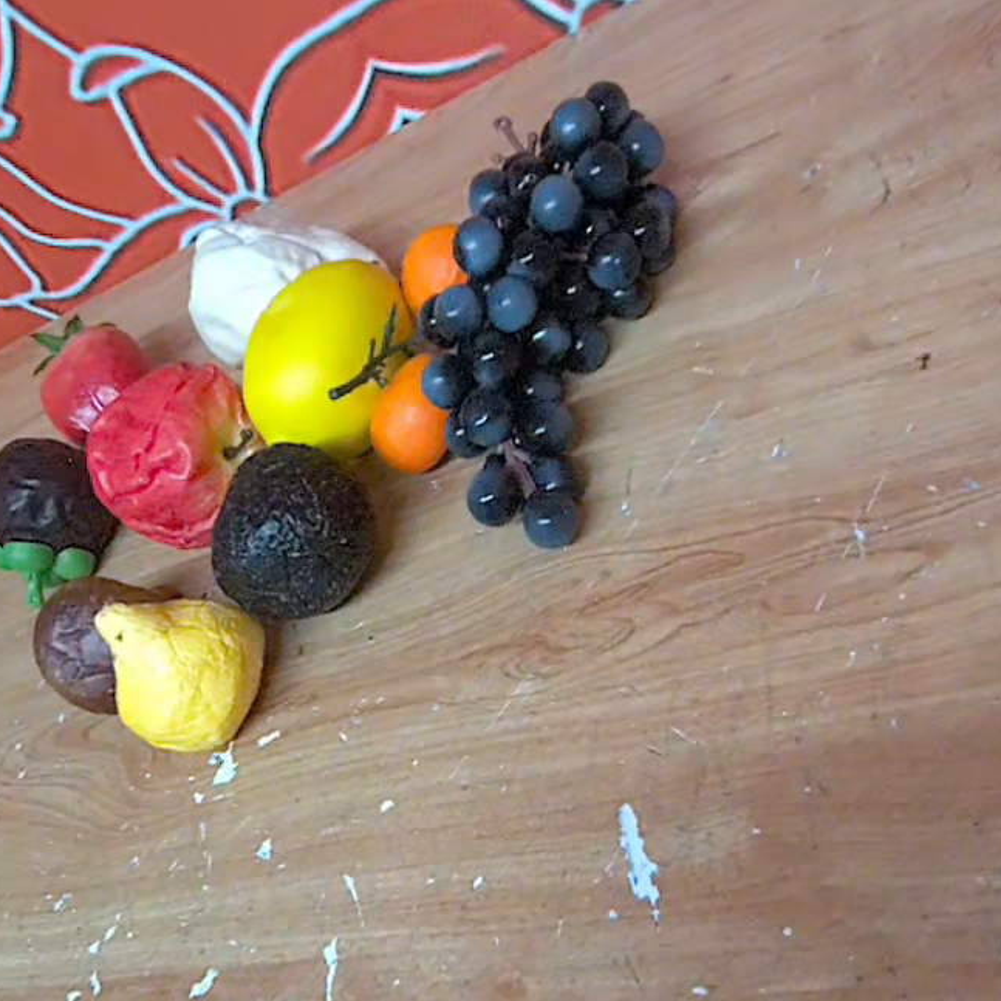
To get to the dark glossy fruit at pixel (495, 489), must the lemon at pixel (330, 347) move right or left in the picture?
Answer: Right.
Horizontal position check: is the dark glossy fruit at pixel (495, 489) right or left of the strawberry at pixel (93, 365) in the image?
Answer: Right.
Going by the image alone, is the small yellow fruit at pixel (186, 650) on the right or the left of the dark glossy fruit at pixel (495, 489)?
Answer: Left.
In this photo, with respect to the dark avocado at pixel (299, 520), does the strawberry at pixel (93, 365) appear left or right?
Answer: Left.
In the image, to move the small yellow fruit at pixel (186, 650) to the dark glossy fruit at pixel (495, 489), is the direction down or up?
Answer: Up.
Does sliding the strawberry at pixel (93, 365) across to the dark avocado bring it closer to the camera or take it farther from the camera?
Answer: Closer.
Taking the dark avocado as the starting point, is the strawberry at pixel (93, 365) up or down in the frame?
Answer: Up.
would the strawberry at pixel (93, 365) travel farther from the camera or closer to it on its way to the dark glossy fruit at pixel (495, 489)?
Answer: Closer.
